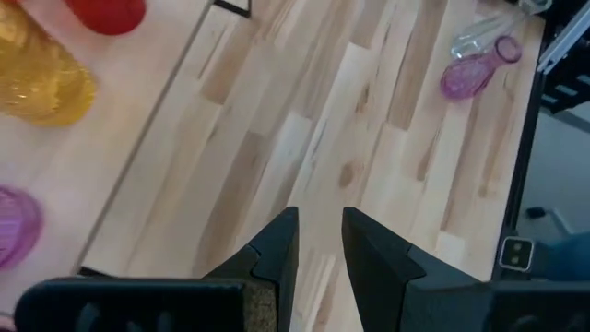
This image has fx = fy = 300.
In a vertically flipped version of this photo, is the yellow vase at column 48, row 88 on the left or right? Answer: left
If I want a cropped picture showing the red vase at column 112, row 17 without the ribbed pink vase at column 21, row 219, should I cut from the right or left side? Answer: left
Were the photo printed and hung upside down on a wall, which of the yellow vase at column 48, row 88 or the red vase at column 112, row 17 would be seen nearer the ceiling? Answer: the yellow vase
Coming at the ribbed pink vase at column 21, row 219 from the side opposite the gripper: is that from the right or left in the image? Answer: left
